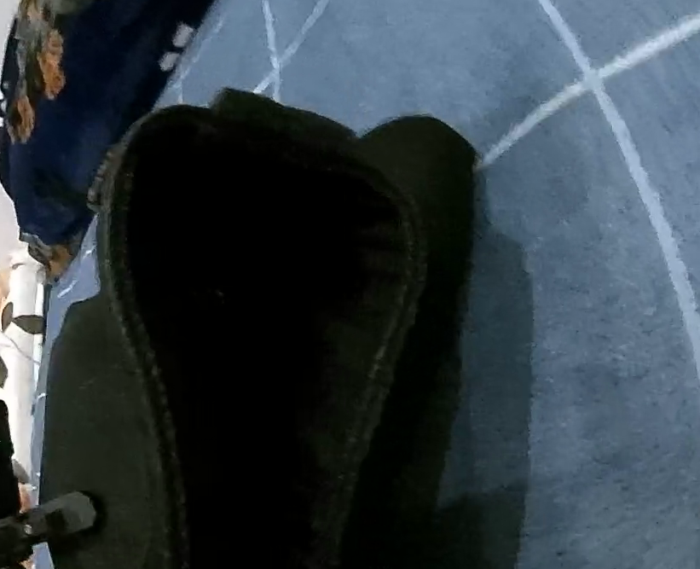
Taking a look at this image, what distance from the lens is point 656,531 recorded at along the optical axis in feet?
0.25

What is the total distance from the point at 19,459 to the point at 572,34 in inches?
33.25

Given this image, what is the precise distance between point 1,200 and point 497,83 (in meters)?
0.92

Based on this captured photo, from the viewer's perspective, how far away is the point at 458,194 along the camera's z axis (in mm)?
130

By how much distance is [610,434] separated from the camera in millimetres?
91

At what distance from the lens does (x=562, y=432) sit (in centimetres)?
9.9

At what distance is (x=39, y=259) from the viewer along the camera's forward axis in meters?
0.65

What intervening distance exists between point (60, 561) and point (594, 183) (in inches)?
10.25

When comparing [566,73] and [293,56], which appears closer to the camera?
[566,73]

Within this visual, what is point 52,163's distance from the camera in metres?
0.49

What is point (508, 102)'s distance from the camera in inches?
5.10

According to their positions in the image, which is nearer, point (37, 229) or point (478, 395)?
point (478, 395)

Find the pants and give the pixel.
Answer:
(285,420)

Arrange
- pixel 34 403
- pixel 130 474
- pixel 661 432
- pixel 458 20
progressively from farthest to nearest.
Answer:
pixel 34 403 > pixel 130 474 > pixel 458 20 > pixel 661 432

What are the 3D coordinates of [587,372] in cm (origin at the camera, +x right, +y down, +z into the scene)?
(4.9, 1.5, 9.9)

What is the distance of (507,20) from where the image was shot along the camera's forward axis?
0.13 m

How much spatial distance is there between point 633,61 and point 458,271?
7.0 cm

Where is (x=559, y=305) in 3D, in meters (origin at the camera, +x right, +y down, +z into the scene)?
(0.045, 0.003, 0.107)
